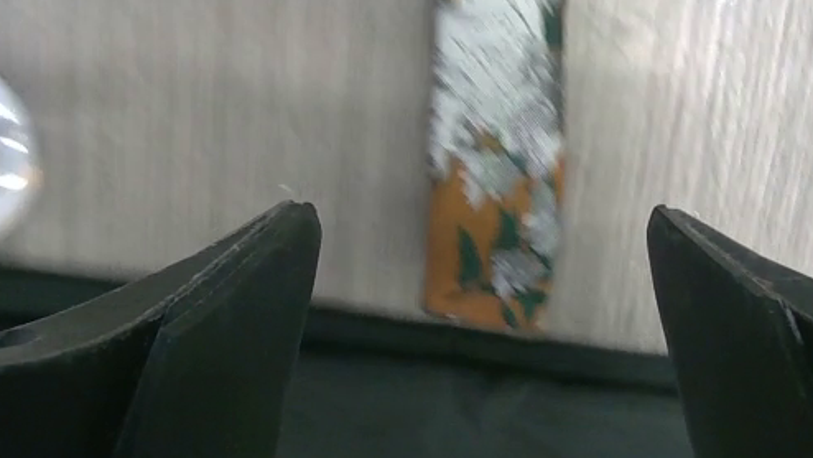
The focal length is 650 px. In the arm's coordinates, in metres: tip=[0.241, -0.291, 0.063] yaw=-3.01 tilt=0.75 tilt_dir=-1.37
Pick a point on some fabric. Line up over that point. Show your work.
Fabric: at (497, 134)
Where the gripper would land: (485, 208)
Offset right in the picture ≈ 0.003 m
Offset up in the picture ≈ 0.018 m
Picture right, in the arm's axes = (cos(yaw), sin(yaw)) = (cos(-3.01), sin(-3.01)) = (-0.991, -0.131)
Picture up, in the arm's axes = (-sin(yaw), cos(yaw)) = (0.131, -0.991)
Move = offset right × picture right + offset up × picture up = 0.003 × (-0.991, -0.131) + 0.018 × (0.131, -0.991) = (-0.001, -0.018) m
New position = tip + move = (0.241, -0.291) + (-0.001, -0.018) = (0.240, -0.309) m
Length of the move = √((-0.001)² + (-0.018)²) = 0.018 m
Lined up already (within 0.02 m)? 0.018 < 0.02, so yes
